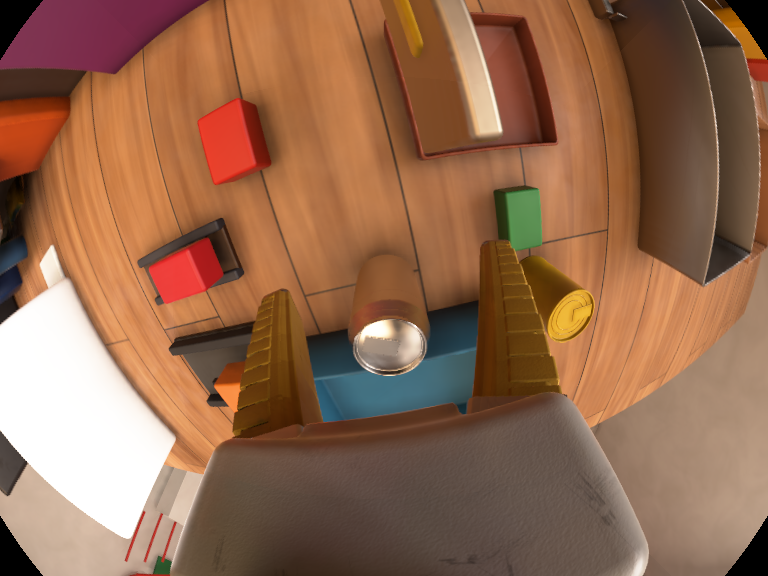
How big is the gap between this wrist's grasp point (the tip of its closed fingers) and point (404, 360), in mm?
58

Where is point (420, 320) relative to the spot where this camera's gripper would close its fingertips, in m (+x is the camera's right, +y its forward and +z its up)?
(0.023, 0.009, -0.024)

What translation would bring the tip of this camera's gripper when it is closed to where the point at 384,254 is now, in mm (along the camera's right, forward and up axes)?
(-1, 105, 32)

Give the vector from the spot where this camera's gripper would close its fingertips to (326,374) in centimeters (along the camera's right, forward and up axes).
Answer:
(-5.6, 7.5, -8.5)

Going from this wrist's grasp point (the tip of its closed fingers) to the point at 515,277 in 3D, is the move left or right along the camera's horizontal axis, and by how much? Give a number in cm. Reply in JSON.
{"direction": "right", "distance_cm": 5.5}

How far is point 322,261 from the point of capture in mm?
276

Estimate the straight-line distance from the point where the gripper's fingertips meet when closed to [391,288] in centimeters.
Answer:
2.5

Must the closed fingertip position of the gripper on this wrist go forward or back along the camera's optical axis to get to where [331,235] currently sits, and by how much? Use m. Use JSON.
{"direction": "forward", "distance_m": 0.095}

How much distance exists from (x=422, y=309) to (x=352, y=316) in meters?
0.049

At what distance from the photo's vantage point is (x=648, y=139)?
0.590 ft

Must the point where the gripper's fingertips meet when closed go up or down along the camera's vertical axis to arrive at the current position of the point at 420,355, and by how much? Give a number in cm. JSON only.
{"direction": "down", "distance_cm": 5.0}

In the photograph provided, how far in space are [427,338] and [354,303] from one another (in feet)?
0.200

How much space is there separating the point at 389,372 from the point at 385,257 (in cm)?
11.0

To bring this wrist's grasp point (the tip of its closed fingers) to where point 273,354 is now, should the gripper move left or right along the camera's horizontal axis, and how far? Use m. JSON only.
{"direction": "left", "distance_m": 0.045}

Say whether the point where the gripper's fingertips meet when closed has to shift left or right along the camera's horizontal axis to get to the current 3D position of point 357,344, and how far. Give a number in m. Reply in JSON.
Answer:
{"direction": "left", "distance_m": 0.019}

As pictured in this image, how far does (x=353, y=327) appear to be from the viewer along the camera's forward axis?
0.180 metres

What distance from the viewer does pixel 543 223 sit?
0.258 meters

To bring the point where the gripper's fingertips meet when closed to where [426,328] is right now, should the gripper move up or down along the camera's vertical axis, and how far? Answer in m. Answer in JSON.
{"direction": "down", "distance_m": 0.030}

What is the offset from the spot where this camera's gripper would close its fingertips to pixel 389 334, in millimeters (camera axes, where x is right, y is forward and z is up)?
(2, 6, -33)

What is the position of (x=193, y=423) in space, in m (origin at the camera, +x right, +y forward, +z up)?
(-0.410, 0.425, -0.292)
